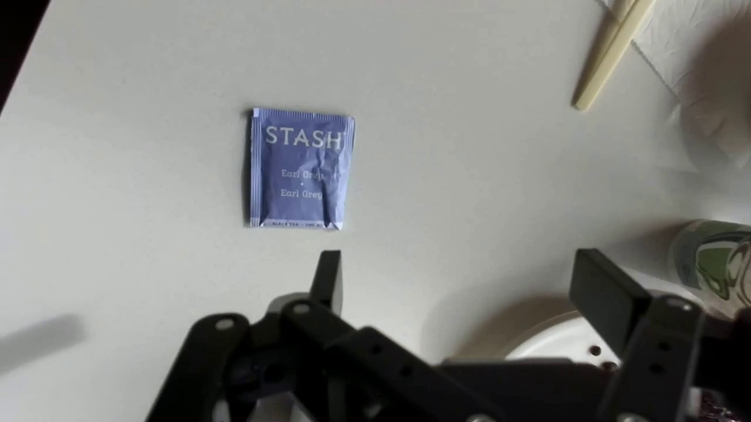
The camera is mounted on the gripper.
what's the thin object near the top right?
A pale, light-colored stick
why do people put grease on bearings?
Grease cuts friction and wear between the moving parts and helps keep out dirt and moisture.
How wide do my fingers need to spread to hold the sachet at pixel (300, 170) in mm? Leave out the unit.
65
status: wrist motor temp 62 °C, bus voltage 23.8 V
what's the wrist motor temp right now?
62 °C
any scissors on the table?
No, there are no scissors in view.
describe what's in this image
A black gripper is over a white surface with a Stash Earl Grey tea packet, a light-colored stick, and a white dish and a clear container with a green design partly in view.
